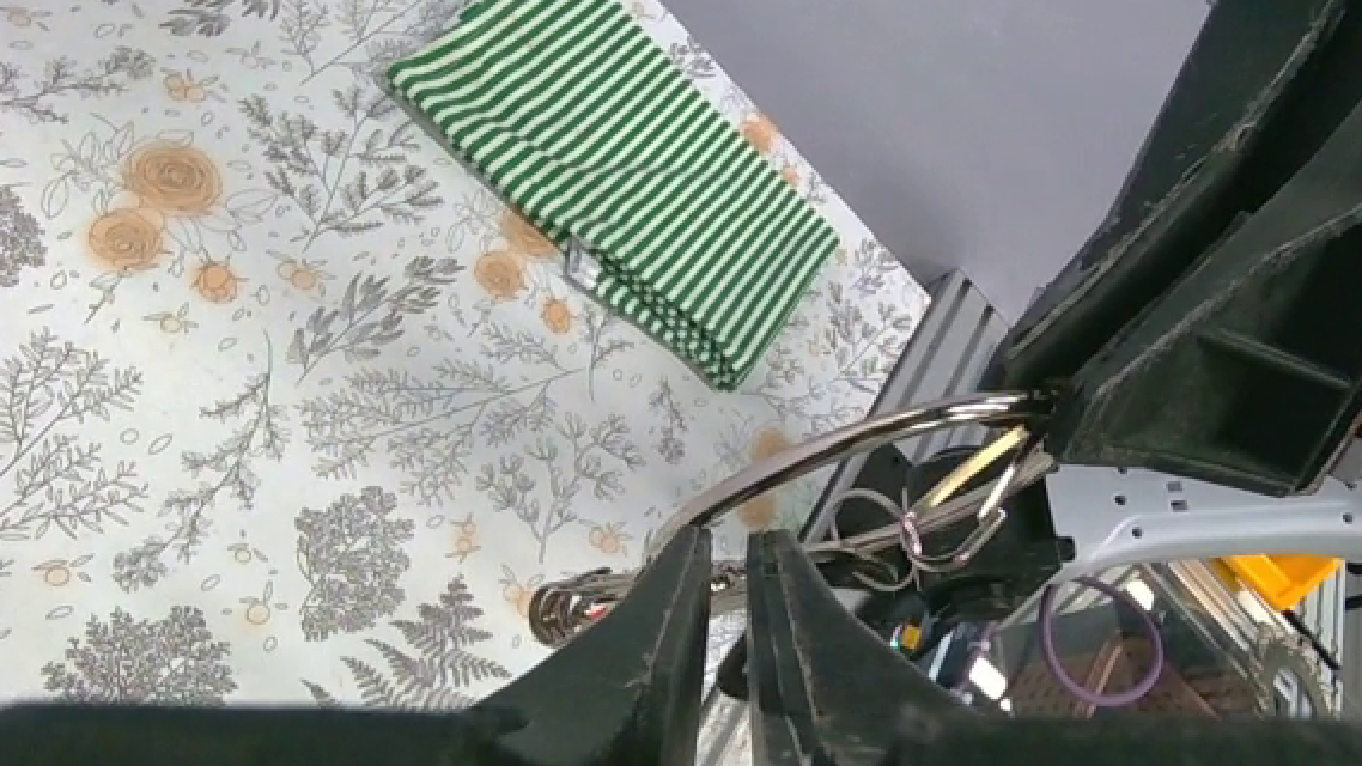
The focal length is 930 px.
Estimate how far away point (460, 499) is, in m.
0.458
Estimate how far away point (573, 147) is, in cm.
56.6
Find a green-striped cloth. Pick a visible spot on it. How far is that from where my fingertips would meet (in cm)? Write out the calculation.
Where the fingertips would meet: pixel (721, 547), depth ≈ 14.9 cm
Green-striped cloth: pixel (544, 89), depth ≈ 56.8 cm
Ahead = object depth − fingertip depth = 56.8 − 14.9 = 41.9 cm
Right of the fingertips ≈ -11.9 cm
Down from the fingertips ≈ -22.8 cm
Straight-line distance = √(ahead² + right² + down²) = √(41.9² + (-11.9)² + (-22.8)²) = 49.2 cm
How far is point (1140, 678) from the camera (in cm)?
68.9
